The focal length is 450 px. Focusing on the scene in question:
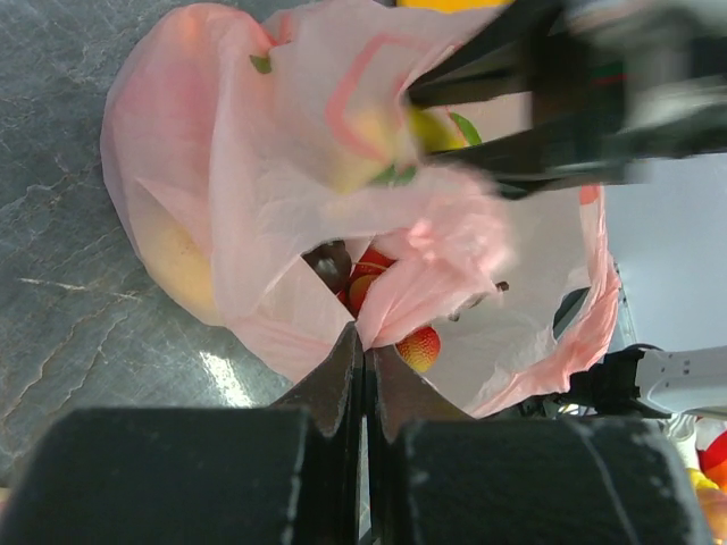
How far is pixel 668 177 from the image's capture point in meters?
0.702

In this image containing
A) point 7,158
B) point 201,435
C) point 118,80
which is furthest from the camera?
point 118,80

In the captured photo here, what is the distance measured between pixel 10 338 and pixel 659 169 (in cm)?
83.3

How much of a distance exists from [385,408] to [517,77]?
0.176m

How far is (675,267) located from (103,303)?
2.800 ft

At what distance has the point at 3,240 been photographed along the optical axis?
0.256 m

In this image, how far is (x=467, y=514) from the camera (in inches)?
1.15

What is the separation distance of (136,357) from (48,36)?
0.210 m

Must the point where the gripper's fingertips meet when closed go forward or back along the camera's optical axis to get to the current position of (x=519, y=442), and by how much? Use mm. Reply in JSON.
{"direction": "back", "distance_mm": 117}

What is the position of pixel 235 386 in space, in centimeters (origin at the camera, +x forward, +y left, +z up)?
(34.3, 10.4, -8.7)

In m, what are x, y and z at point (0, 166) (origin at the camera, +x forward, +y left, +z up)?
(0.257, 0.216, 0.063)

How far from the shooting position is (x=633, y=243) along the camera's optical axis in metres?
0.791

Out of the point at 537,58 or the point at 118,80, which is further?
the point at 118,80

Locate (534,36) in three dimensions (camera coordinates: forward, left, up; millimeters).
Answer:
(173, -65, 93)

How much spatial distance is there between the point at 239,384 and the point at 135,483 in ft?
1.095

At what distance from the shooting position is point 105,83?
0.964 ft

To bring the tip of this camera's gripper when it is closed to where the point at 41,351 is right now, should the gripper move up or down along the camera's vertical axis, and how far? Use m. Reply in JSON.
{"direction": "down", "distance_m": 0.028}

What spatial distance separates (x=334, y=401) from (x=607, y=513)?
5.8cm

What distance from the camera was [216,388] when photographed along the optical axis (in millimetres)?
333

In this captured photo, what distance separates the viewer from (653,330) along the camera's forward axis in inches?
33.43

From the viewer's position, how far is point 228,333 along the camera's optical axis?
1.118 ft

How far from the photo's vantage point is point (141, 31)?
309mm

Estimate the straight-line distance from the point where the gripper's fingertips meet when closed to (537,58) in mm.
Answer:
135

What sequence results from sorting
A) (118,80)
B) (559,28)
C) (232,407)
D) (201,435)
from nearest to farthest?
(201,435), (559,28), (118,80), (232,407)

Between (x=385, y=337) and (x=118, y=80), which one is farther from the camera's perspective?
(x=118, y=80)

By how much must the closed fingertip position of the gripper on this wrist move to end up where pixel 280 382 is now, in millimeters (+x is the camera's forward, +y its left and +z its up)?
(219, 73, -71)

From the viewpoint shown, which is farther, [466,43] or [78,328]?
[78,328]
